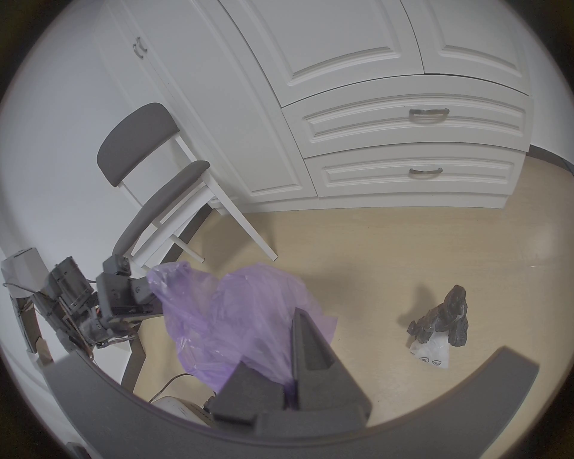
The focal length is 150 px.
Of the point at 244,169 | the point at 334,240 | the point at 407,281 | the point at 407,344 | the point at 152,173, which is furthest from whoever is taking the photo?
the point at 152,173

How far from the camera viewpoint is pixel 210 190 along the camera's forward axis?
15.09 inches

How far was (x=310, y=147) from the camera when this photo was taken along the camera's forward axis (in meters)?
0.46

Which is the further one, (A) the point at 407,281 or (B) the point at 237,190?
(B) the point at 237,190

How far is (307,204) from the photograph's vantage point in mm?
707

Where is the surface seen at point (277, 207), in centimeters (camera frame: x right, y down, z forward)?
(-4.8, -12.0, 80.6)

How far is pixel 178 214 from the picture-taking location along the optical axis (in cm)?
35.8

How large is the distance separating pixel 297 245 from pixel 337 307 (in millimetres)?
288

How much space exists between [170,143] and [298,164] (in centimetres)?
70.8

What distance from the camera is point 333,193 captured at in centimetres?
58.8

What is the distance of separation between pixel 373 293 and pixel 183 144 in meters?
0.91

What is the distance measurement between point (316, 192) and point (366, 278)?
38.0 centimetres

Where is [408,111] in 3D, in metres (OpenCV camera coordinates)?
(0.303, -0.296, 0.262)

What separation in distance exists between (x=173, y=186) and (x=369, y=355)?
63.5 centimetres

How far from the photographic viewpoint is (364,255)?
473mm

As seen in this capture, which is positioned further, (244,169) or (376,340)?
(244,169)

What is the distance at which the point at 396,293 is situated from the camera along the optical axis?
1.157ft

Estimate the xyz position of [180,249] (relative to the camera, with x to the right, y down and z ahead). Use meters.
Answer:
(-0.814, 0.145, 1.035)

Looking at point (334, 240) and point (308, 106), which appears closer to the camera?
point (308, 106)

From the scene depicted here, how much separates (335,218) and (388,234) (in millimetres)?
220

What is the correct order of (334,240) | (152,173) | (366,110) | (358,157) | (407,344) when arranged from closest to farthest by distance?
(407,344) < (366,110) < (358,157) < (334,240) < (152,173)

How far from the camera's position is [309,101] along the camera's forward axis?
0.35 m

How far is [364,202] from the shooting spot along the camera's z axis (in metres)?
0.57
